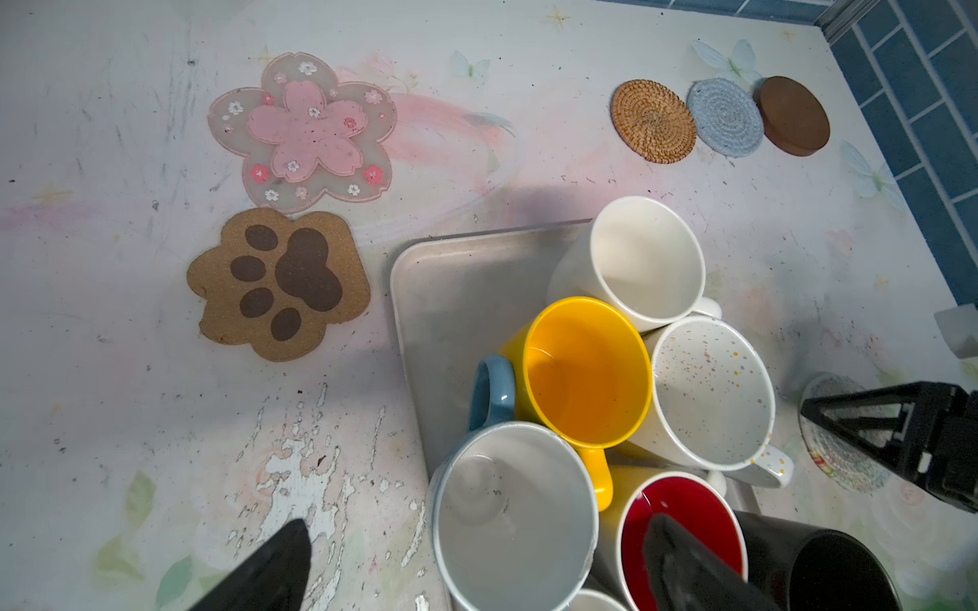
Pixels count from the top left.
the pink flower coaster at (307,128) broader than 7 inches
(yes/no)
no
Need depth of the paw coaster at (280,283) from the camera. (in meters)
around 0.266 meters
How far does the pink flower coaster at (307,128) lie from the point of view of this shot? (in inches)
around 11.9 inches
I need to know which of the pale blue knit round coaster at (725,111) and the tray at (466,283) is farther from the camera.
the pale blue knit round coaster
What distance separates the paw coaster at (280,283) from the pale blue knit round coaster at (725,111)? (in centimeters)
around 54.2 centimeters
